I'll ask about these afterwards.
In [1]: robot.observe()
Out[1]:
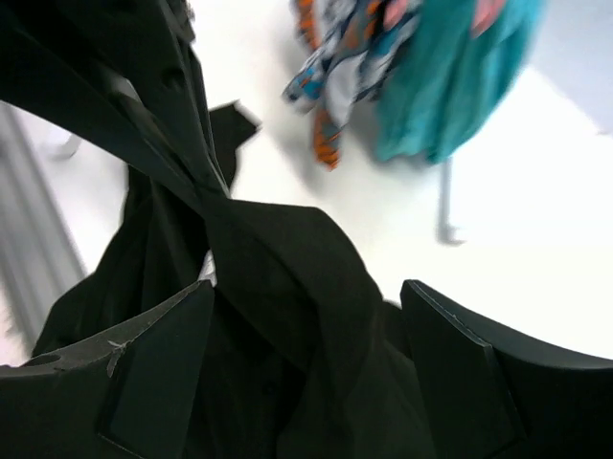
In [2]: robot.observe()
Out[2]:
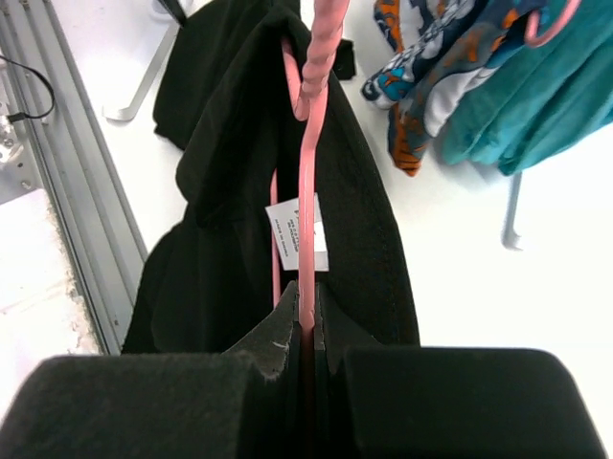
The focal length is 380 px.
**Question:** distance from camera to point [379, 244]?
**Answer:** Roughly 0.143 m from the viewpoint.

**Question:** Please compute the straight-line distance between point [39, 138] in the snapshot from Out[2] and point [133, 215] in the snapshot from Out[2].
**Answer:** Around 0.183 m.

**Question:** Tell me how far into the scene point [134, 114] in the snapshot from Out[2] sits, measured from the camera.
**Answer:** That's 0.489 m.

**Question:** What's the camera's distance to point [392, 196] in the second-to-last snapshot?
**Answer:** 0.478 m.

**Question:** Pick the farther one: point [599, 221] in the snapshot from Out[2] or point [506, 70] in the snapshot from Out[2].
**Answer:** The more distant is point [599, 221] in the snapshot from Out[2].

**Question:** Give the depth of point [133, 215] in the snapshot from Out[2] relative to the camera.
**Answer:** It's 0.454 m away.

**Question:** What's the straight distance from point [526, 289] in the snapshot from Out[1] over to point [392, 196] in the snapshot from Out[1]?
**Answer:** Straight line: 0.189 m.

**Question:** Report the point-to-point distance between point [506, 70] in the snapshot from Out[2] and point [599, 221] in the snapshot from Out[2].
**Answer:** The distance is about 0.269 m.

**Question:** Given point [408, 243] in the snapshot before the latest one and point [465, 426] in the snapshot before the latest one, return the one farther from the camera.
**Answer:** Point [408, 243] in the snapshot before the latest one, by depth.

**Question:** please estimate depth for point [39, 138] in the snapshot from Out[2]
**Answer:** 0.494 m or so.

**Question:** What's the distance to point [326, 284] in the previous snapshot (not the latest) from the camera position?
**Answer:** It's roughly 0.183 m from the lens.

